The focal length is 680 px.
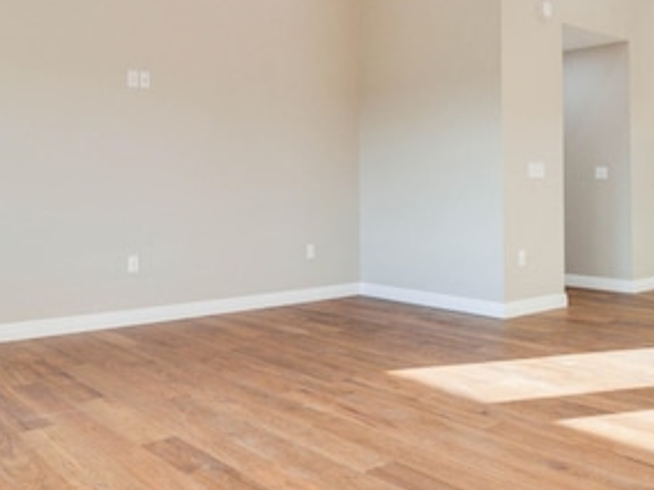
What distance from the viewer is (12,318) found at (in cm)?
457

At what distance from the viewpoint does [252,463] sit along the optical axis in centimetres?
252

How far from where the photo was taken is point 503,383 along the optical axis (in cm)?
359

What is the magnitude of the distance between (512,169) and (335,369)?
2391 mm

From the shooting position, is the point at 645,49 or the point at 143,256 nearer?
the point at 143,256

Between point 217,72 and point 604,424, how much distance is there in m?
3.92

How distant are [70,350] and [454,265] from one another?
3.03 m

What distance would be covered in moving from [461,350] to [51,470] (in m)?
2.60

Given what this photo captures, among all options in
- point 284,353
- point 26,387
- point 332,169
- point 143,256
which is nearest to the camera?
point 26,387

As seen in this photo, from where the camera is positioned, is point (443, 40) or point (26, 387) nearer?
point (26, 387)

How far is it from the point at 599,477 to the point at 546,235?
345cm

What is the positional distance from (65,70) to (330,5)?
259 centimetres

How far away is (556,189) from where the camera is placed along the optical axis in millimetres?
5697

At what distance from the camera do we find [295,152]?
6032 mm

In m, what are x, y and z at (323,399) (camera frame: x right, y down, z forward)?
(-0.02, 0.75, 3.32)

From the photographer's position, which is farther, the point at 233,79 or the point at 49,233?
the point at 233,79

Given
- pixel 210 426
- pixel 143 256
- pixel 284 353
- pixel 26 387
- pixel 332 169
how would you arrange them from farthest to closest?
pixel 332 169 → pixel 143 256 → pixel 284 353 → pixel 26 387 → pixel 210 426

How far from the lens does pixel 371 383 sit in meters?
3.61

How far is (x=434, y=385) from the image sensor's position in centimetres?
355

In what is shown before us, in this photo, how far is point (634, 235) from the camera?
21.3 feet

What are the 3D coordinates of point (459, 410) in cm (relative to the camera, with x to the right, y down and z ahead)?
(60, 75, 315)

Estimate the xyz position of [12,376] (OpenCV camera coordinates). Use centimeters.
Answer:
(-173, 72, 371)

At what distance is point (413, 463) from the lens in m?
2.54
